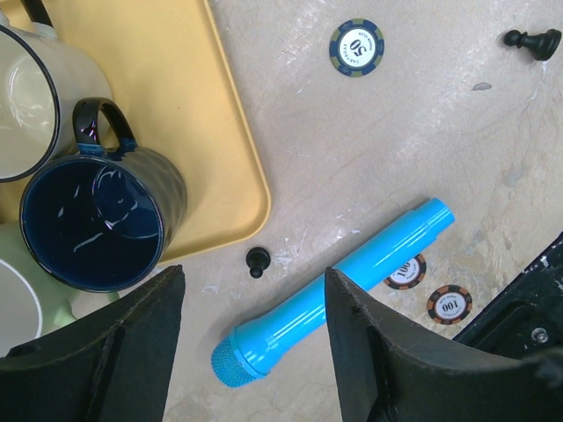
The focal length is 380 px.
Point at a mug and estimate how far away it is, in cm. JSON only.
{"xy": [104, 202], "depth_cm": 29.8}
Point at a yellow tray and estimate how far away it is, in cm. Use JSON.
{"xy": [152, 44], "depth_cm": 27.6}
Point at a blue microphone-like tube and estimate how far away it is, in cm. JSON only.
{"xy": [245, 355], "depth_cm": 30.6}
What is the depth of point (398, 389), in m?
0.07
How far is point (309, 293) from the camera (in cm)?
30.9
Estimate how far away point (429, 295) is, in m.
0.34
